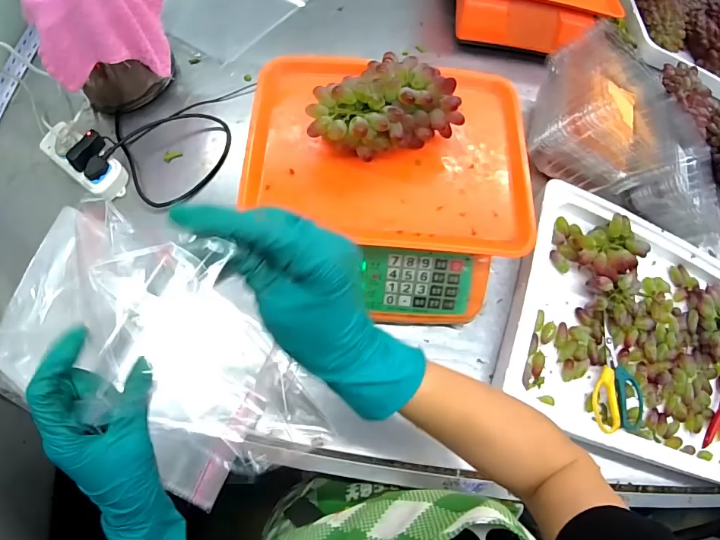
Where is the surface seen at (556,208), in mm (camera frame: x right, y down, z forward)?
(251, -83, 557)

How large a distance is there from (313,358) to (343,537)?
0.107 meters

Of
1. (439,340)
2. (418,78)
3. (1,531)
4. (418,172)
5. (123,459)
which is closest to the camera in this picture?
(123,459)

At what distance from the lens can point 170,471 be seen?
18.11 inches

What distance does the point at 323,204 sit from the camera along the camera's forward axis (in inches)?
18.21

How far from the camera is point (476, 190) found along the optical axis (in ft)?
1.564

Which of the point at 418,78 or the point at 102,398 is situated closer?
the point at 102,398

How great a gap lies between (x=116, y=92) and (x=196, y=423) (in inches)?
19.46

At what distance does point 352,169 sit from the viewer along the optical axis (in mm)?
474

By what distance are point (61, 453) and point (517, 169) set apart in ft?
1.578

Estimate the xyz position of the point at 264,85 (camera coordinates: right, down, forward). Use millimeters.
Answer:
(-103, -213, 496)

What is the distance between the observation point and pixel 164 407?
475mm

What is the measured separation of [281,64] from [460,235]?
28.3 cm

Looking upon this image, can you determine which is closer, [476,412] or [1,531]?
[476,412]

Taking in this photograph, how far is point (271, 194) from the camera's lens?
0.462 meters

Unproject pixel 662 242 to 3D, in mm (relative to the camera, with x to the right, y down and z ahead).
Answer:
(425, -52, 555)

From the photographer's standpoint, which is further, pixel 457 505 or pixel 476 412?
pixel 476 412

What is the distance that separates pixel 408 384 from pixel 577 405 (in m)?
0.353

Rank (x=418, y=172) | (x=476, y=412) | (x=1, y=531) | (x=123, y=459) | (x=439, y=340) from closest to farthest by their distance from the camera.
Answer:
(x=123, y=459) < (x=476, y=412) < (x=418, y=172) < (x=439, y=340) < (x=1, y=531)

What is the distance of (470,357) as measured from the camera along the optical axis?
21.22 inches

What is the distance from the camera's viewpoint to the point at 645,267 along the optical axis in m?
0.579

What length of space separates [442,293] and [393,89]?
0.727 ft

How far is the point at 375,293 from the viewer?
0.506 metres
